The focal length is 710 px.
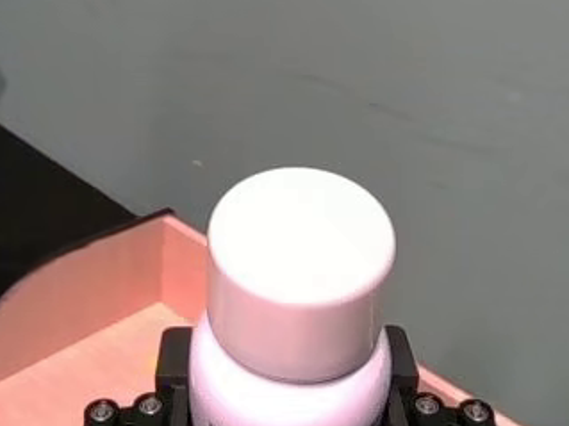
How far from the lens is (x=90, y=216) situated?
2.059 ft

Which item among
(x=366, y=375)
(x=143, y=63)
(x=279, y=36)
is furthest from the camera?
(x=143, y=63)

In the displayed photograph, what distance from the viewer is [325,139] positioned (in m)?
0.466

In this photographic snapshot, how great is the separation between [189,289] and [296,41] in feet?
0.604

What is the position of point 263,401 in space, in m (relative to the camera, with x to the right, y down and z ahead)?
(-0.004, 0.034, 0.131)

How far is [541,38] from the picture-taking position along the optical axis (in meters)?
0.352

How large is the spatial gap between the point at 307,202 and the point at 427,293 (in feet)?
1.097

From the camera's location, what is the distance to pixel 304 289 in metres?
0.118

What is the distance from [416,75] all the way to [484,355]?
17.3cm

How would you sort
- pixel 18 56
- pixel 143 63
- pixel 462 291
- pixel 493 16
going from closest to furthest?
pixel 493 16 < pixel 462 291 < pixel 143 63 < pixel 18 56

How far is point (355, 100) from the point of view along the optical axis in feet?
1.444

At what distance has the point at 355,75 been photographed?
0.434 metres

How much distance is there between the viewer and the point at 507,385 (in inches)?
17.13

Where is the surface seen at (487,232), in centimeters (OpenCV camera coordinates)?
(11.6, 1.0, 41.0)

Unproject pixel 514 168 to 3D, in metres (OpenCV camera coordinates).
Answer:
(0.124, -0.025, 0.386)

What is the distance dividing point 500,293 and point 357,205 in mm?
309

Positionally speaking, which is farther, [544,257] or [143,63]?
[143,63]

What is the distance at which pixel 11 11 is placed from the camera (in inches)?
26.97

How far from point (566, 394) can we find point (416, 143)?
16.3 cm

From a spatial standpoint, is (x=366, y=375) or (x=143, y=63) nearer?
(x=366, y=375)

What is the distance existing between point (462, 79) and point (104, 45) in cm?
33.9

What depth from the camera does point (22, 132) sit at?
745 mm

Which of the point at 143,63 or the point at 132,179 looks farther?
the point at 132,179
